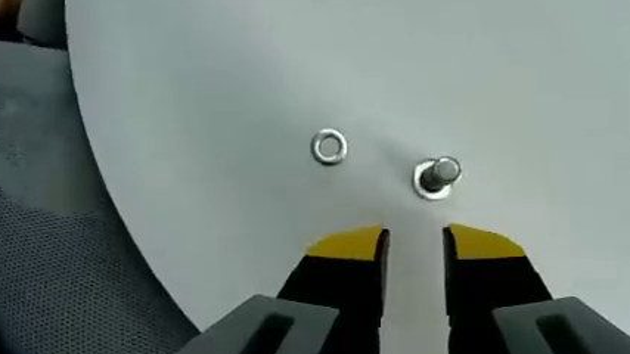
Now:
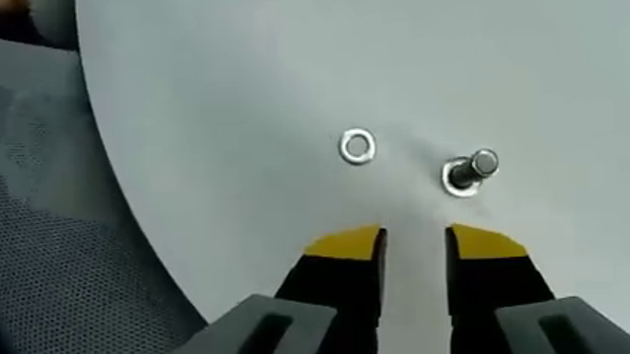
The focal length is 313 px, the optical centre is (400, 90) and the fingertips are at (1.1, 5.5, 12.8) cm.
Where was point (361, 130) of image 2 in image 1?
[333, 130]
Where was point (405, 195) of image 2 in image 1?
[377, 197]
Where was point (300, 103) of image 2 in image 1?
[276, 104]
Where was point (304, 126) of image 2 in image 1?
[283, 127]
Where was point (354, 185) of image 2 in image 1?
[327, 186]
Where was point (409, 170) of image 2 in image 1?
[381, 172]
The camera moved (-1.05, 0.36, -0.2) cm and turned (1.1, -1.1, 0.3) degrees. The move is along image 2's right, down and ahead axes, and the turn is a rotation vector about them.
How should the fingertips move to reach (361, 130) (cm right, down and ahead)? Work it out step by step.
Same point in image 1: (333, 130)
Lens distortion: small
With the camera's turn undone = (333, 130) rotated by (-1.1, 1.1, -0.3) degrees = (339, 136)
Parallax in x = 339 − 361 = -22 px
Pixels from centre = 339 − 400 = -61 px
Depth = (focal length × move right − pixels from centre × move ahead) / parallax = (313 × (-1.05) − (-61) × (-0.2)) / (-22) = (-328.65 − 12.2) / (-22) = -340.85 / (-22) = 15.5 cm
Right of the camera = (x − centre x) × depth / focal length = (361 − 400) × 15.5 / 313 = -1.9 cm
Down from the camera = (y − centre y) × depth / focal length = (130 − 90) × 15.5 / 313 = 2.0 cm
Offset = (right, down, depth) − fingertips = (-1.9, 2.0, 15.5) − (1.1, 5.5, 12.8) = (-3.0, -3.5, 2.7) cm
Between the fingers? no
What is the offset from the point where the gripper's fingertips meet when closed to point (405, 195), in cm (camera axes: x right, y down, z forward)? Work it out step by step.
Same point in image 1: (377, 197)
Lens distortion: small
With the camera's turn undone = (377, 197) rotated by (-1.1, 1.1, -0.3) degrees = (383, 204)
Parallax in x = 383 − 405 = -22 px
Pixels from centre = 383 − 400 = -17 px
Depth = (focal length × move right − pixels from centre × move ahead) / parallax = (313 × (-1.05) − (-17) × (-0.2)) / (-22) = (-328.65 − 3.4) / (-22) = -332.05 / (-22) = 15.1 cm
Right of the camera ≈ 0.2 cm
Down from the camera ≈ 5.3 cm
Offset = (right, down, depth) − fingertips = (0.2, 5.3, 15.1) − (1.1, 5.5, 12.8) = (-0.9, -0.2, 2.3) cm
Between the fingers? no
